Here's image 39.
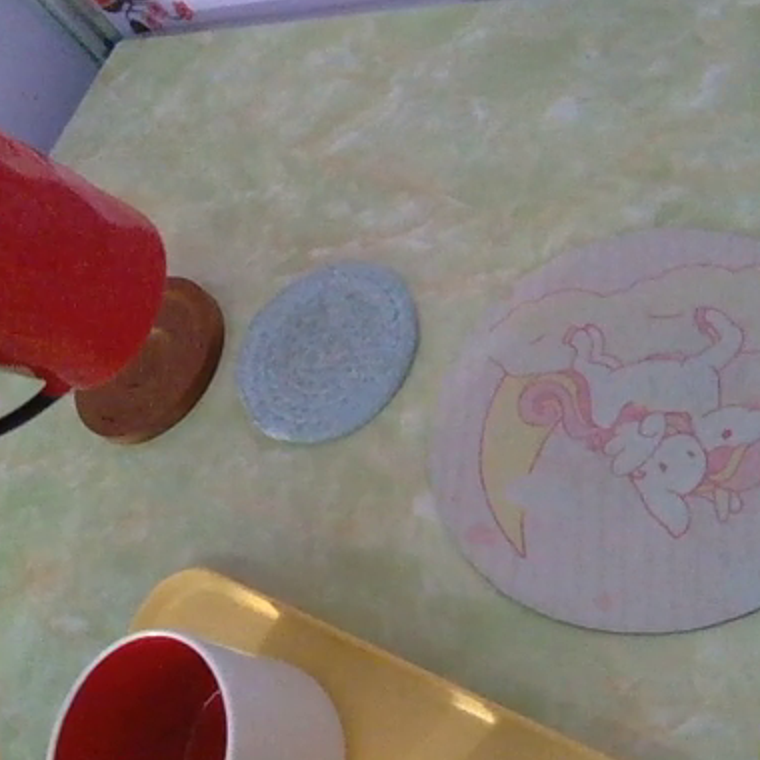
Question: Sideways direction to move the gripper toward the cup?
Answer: left

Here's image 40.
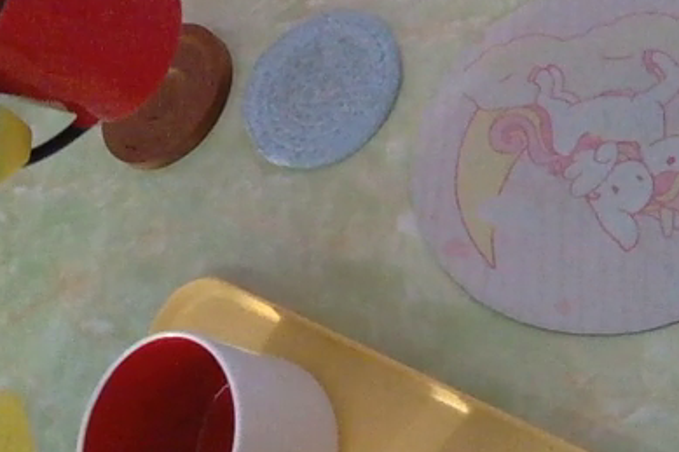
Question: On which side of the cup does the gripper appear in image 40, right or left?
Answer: right

